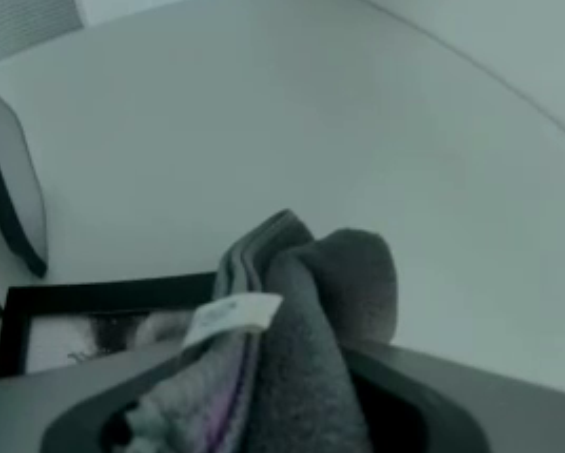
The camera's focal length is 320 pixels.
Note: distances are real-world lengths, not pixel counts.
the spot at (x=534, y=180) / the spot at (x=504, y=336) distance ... 135 mm
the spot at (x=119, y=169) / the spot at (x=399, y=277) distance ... 188 mm
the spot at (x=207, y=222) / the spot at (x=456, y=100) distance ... 243 mm
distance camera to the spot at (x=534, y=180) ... 213 mm
